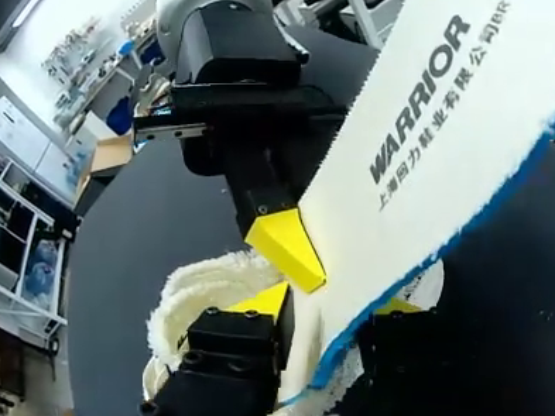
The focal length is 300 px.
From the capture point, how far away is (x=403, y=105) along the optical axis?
70 millimetres

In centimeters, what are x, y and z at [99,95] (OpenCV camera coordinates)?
(-268.3, -153.1, 359.7)

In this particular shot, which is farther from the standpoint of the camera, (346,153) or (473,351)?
(473,351)

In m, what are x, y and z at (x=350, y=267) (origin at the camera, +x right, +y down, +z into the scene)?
(0.025, 0.021, 0.101)

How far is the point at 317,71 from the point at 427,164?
0.328 m

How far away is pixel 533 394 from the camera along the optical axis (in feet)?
0.307

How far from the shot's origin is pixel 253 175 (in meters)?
0.143

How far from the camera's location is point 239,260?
16.1cm

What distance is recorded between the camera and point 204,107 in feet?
0.466

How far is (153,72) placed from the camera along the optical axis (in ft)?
3.548

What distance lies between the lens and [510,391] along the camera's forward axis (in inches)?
4.08

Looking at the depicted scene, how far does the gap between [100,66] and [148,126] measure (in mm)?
4706

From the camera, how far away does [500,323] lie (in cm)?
12.7

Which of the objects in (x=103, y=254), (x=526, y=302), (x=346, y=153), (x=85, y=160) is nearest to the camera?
(x=346, y=153)

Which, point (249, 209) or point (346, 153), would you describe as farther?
point (249, 209)

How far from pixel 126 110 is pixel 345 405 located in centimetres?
422.4

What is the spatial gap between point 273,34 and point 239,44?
3.0 cm

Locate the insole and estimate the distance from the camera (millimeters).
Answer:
(465, 86), 50 millimeters
